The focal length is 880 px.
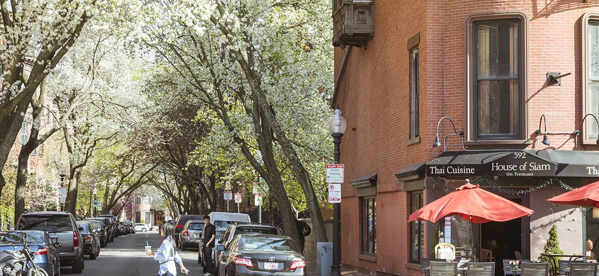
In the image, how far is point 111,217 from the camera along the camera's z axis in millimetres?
74406

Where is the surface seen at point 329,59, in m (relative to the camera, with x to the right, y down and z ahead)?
(1.16, -3.03, 34.20)

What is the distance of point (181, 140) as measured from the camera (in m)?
50.9

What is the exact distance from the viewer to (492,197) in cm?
1697

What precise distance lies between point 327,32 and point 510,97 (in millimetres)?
14413

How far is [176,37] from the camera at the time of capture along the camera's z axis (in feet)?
91.8

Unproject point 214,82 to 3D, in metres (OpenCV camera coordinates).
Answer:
(-2.94, -1.91, 30.42)

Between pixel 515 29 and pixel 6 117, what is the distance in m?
15.0

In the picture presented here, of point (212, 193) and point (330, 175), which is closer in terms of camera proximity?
point (330, 175)

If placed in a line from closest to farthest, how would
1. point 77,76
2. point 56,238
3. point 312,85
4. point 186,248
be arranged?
point 56,238
point 312,85
point 77,76
point 186,248

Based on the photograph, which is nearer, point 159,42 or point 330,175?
point 330,175

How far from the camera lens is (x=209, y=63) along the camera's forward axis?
97.7 feet

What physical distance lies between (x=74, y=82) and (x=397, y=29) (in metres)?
20.1

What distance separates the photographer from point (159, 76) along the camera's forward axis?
42745 mm

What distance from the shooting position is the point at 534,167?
1798 centimetres

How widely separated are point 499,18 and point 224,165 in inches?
1139

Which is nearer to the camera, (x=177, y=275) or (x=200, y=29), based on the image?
(x=200, y=29)

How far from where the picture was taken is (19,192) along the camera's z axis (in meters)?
34.2

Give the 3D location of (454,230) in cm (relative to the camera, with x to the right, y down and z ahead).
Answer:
(334, 199, 1915)

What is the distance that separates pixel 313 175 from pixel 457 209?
23.7 m

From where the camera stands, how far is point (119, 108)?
4230cm

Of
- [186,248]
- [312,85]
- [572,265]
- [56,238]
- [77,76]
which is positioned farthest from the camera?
[186,248]

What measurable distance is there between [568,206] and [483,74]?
3351 millimetres
